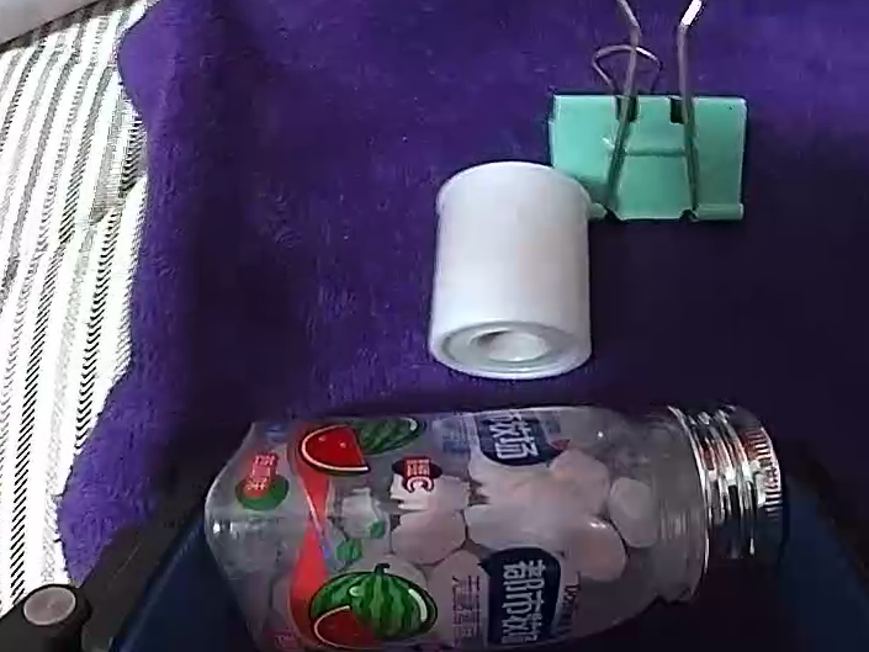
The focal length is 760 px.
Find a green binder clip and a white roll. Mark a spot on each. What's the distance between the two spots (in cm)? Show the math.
Green binder clip: at (641, 154), depth ≈ 15.6 cm
White roll: at (510, 270), depth ≈ 12.8 cm
Gap across the image ≈ 3.6 cm
Depth gap = 15.6 - 12.8 = 2.8 cm
Distance = √(gap across the image² + depth gap²) = √(3.6² + 2.8²) = 4.6 cm
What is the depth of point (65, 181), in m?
0.18
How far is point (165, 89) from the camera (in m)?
0.14
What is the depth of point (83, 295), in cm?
16.1
